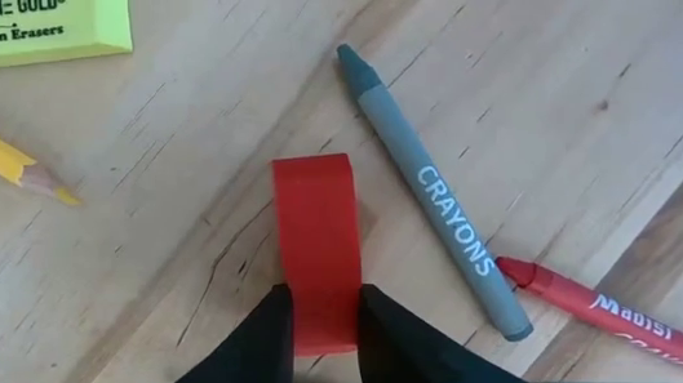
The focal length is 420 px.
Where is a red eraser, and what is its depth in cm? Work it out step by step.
Position in the image: (315, 205)
Edge pixels: (310, 158), (331, 353)
Apparent size = √((331 - 310)² + (353 - 158)²) = 196 px
True size ≈ 4.6 cm
Distance = focal length · true size / apparent size = 420 · 4.6 / 196 = 9.9 cm
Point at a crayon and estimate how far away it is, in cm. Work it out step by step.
Position in the image: (453, 227)
Edge pixels: (342, 45), (522, 338)
Apparent size = √((522 - 342)² + (338 - 45)²) = 344 px
True size ≈ 8.4 cm
Distance = focal length · true size / apparent size = 420 · 8.4 / 344 = 10.3 cm
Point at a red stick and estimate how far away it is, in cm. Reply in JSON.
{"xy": [559, 290], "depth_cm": 10.1}
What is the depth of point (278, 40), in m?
0.100
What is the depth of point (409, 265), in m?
0.104
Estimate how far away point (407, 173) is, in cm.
10.0
